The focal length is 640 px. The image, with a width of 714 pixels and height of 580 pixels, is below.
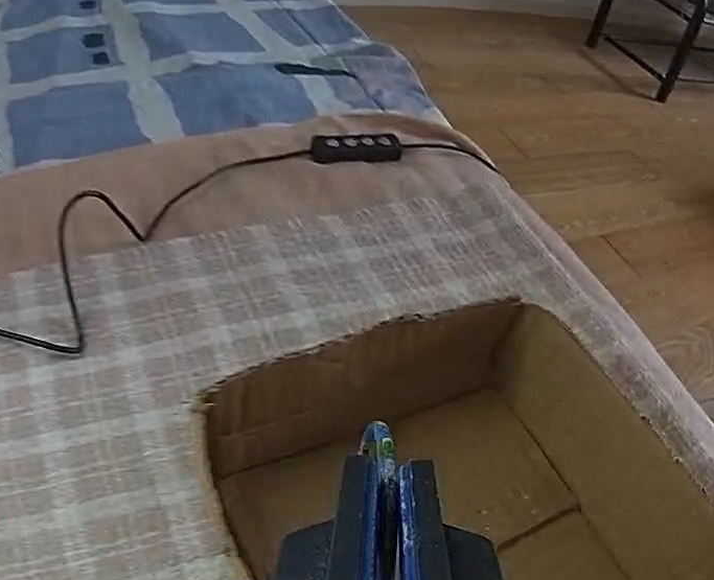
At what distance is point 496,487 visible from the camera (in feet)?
0.94

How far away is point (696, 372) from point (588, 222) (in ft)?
1.11

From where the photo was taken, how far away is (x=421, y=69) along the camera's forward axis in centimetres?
139.1

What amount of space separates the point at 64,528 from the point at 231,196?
0.24m

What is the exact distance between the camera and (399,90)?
1.963ft

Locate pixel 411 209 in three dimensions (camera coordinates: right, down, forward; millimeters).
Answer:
(37, -55, 434)

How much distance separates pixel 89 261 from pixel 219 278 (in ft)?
0.26

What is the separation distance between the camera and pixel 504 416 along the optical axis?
316mm

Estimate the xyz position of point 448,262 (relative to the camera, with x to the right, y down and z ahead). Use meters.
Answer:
(0.058, -0.017, 0.405)

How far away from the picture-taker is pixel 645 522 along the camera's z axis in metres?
0.25

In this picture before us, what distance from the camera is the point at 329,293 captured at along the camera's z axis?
371 mm

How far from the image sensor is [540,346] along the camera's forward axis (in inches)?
11.69

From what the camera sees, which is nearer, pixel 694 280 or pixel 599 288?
pixel 599 288

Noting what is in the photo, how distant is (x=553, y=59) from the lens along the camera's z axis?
1.60 metres

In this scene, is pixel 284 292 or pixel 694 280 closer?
pixel 284 292

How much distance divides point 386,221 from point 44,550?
287 millimetres

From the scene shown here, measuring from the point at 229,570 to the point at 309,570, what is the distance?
0.606 ft

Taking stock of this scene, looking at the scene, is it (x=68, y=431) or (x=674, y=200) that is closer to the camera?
(x=68, y=431)

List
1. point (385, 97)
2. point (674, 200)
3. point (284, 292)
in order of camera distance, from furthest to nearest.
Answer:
point (674, 200)
point (385, 97)
point (284, 292)

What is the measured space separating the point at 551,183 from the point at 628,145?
0.33 m

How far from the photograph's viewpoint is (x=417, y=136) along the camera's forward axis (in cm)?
51.8

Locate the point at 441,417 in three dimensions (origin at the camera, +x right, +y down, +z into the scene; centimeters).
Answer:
(4.1, 6.3, 31.1)

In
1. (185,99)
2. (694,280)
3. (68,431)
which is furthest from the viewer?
(694,280)
